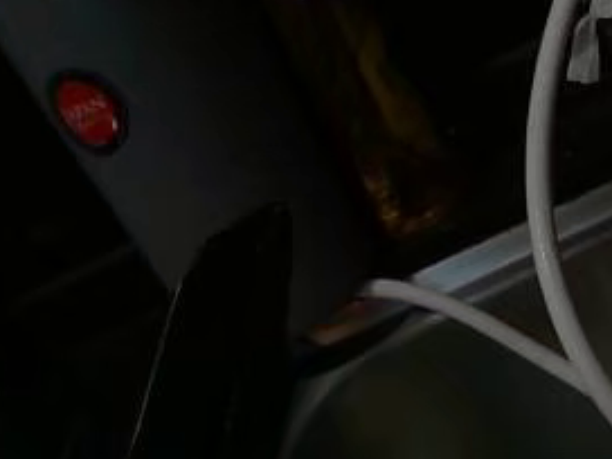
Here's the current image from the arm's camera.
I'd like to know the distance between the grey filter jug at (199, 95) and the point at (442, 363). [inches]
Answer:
That's roughly 7.6 inches.
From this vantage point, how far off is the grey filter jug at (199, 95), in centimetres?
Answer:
45.7 centimetres from the camera.
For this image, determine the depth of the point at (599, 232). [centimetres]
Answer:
Looks like 47.2 centimetres.
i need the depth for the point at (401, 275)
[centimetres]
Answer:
I'd estimate 51.6 centimetres.
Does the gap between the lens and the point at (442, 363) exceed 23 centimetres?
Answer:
yes
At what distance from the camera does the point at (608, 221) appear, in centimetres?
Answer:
About 47.1 centimetres.
